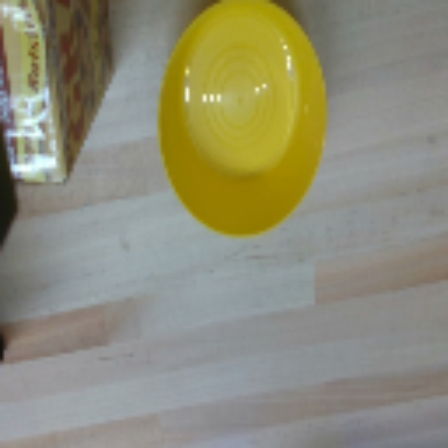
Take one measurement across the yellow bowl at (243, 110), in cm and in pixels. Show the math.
Real size ≈ 12.9 cm
Edges: (159, 119), (323, 119)
Apparent size = 323 − 159 = 164 px
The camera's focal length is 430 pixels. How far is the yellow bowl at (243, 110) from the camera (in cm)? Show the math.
Depth = focal length × real size ÷ apparent size = 430 × 12.9 ÷ 164 = 33.8 cm
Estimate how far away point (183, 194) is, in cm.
34.1
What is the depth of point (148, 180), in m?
0.374
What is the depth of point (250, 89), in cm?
35.6
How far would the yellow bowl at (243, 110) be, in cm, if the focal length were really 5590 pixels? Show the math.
Depth = focal length × real size ÷ apparent size = 5590 × 12.9 ÷ 164 = 439.7 cm
